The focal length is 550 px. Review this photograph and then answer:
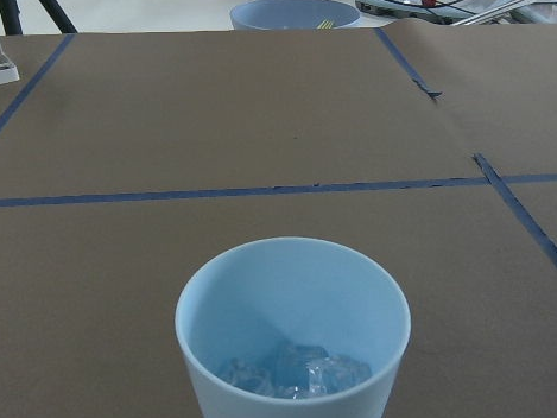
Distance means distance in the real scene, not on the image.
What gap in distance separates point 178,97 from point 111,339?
1.031ft

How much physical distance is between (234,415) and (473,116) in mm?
414

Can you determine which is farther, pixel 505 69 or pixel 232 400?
pixel 505 69

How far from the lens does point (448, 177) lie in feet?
1.358

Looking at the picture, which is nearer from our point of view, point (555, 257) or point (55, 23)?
point (555, 257)

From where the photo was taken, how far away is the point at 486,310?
0.979 feet

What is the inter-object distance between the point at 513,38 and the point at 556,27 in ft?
0.295

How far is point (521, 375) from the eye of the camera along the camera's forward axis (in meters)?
0.262

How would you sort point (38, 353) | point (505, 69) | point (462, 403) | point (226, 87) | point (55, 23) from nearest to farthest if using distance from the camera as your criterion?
point (462, 403) → point (38, 353) → point (226, 87) → point (505, 69) → point (55, 23)

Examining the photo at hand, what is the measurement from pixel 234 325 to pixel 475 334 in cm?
13.7

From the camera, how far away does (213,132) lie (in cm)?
48.0

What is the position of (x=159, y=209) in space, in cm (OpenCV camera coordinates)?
(-8.2, 0.0, 38.3)

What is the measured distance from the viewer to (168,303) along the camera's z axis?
30.7 cm

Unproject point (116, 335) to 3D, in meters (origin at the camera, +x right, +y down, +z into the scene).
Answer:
(-0.083, 0.065, 0.287)

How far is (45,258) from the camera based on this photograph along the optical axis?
34.0 cm

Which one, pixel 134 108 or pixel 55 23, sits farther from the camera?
pixel 55 23

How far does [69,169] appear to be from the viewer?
42.9cm

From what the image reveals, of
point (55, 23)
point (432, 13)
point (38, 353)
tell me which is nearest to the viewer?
point (38, 353)

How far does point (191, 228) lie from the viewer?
36.4cm

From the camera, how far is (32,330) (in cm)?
29.1

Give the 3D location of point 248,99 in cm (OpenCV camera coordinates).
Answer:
(-2.9, -10.8, 54.2)

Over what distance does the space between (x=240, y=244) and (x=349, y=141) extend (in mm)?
163

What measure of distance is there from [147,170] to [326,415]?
11.90 inches
